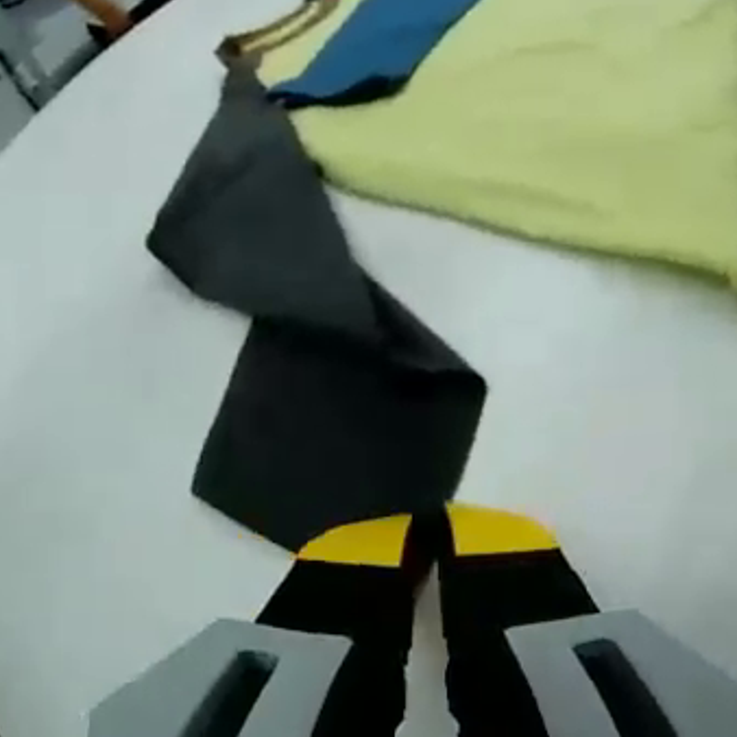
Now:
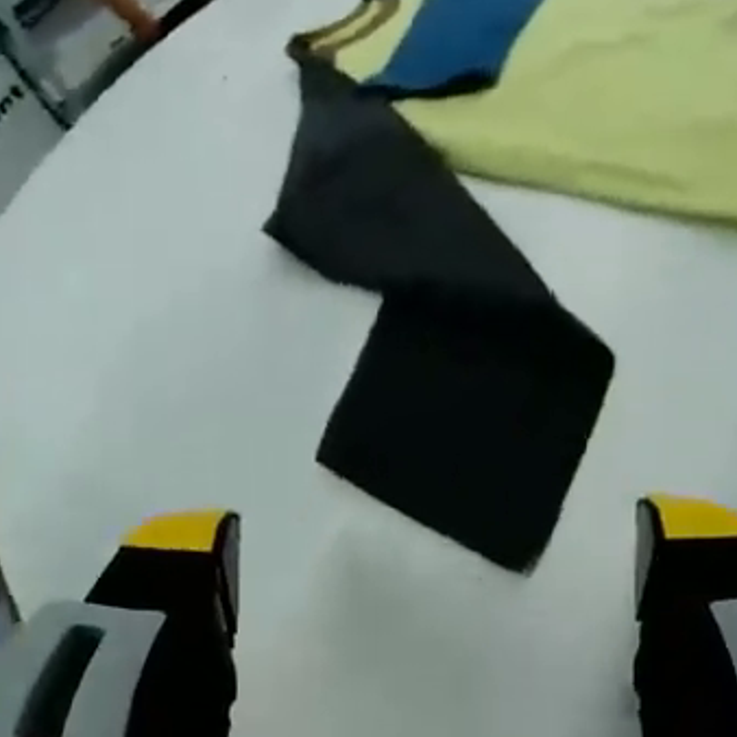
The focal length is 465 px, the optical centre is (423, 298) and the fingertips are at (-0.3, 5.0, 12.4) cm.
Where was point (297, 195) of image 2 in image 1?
[182, 208]
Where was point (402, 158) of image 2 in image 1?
[283, 171]
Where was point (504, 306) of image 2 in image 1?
[362, 333]
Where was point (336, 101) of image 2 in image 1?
[248, 107]
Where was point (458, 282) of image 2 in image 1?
[315, 306]
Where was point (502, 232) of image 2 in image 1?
[356, 256]
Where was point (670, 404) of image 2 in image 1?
[548, 455]
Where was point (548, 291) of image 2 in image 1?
[405, 324]
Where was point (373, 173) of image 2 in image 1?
[255, 186]
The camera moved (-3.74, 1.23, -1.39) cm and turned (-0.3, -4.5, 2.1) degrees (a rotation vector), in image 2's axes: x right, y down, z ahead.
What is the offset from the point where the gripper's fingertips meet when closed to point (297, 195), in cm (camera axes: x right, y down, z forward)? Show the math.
Same point in image 1: (182, 208)
Lens distortion: too large to triangulate
Depth ≈ 22.1 cm
Right of the camera ≈ -6.2 cm
Down from the camera ≈ -5.1 cm
From the fingertips = (right, down, depth) − fingertips = (-6.2, -5.1, 22.1) − (-0.3, 5.0, 12.4) = (-5.9, -10.1, 9.7) cm
Would the fingertips close on that exact spot? no
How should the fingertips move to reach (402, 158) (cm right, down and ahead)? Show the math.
Same point in image 1: (283, 171)
Lens distortion: small
With the camera's turn undone = (283, 171) rotated by (0.3, 4.5, -2.1) degrees = (317, 175)
Parallax in x = 317 − 402 = -85 px
Pixels from centre = 317 − 423 = -106 px
Depth = (focal length × move right − pixels from centre × move ahead) ÷ parallax = (465 × (-3.74) − (-106) × (-1.39)) ÷ (-85) = (-1739.1 − 147.34) ÷ (-85) = -1886.44 ÷ (-85) = 22.2 cm
Right of the camera ≈ -1.0 cm
Down from the camera ≈ -6.9 cm
From the fingertips = (right, down, depth) − fingertips = (-1.0, -6.9, 22.2) − (-0.3, 5.0, 12.4) = (-0.7, -11.9, 9.8) cm
Would the fingertips close on that exact spot? no
